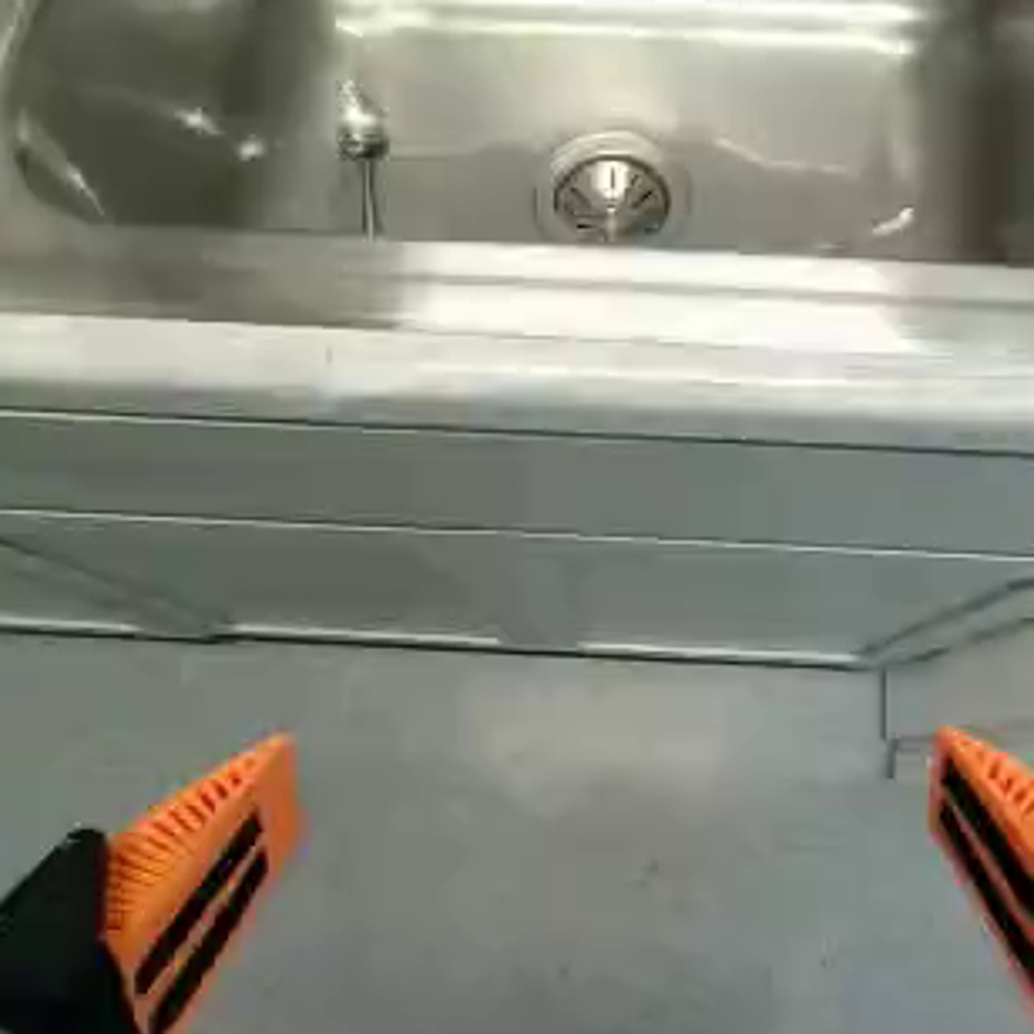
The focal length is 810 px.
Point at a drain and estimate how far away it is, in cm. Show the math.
Position in the image: (612, 193)
Opposite edges: (545, 189), (673, 189)
Apparent size = 673 - 545 = 128 px
Physical size ≈ 9.4 cm
Depth = focal length * physical size / apparent size = 810 * 9.4 / 128 = 59.5 cm
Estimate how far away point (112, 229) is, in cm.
33.9
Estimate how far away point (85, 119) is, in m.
0.388
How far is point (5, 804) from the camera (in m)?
1.100
